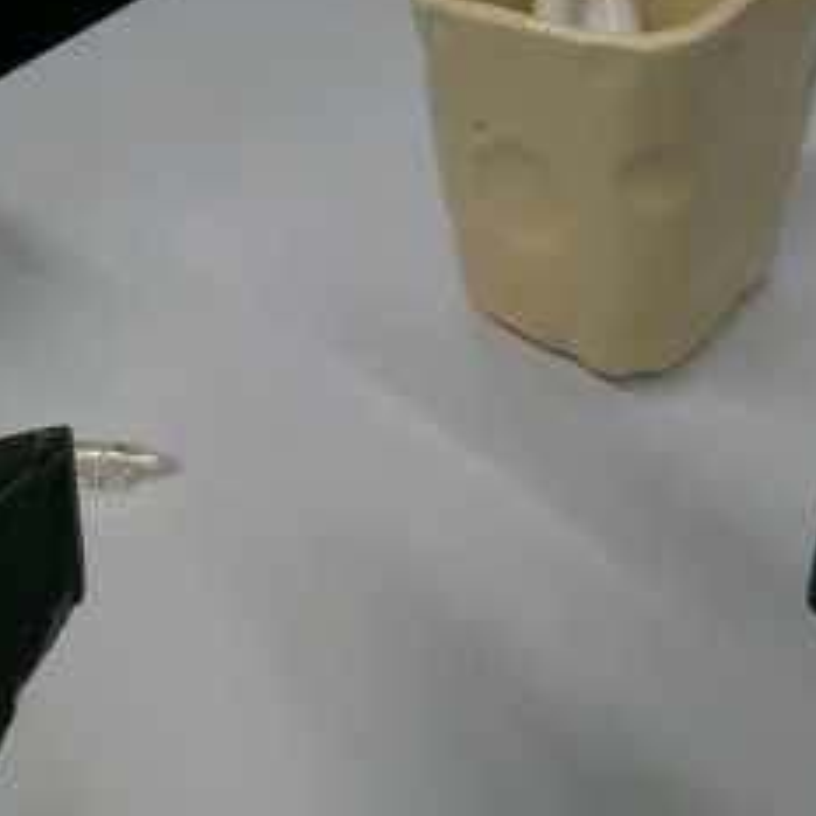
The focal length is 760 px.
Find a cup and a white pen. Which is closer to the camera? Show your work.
Cup: pixel (621, 138), depth ≈ 16.5 cm
White pen: pixel (113, 464), depth ≈ 25.2 cm
Comparison: 16.5 < 25.2
Closer: cup
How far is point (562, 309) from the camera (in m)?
0.22
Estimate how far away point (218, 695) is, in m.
0.20
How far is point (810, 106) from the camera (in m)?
0.20
